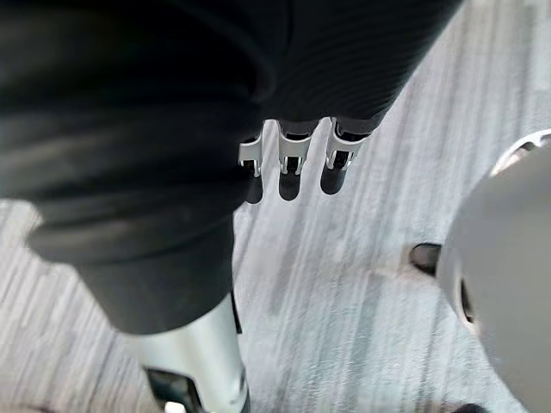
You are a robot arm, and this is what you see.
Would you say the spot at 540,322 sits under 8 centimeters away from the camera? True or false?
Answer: False.
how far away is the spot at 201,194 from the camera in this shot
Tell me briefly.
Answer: Roughly 5.4 centimeters.
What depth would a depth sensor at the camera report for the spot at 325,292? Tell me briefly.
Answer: Maybe 56.2 centimeters.
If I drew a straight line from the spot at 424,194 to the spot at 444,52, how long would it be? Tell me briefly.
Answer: Best guess: 34.4 centimeters.
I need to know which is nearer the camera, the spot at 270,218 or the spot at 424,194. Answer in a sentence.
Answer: The nearer one is the spot at 424,194.
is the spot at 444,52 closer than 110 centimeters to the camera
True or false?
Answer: True.
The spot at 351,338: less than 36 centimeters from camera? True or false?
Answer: False.
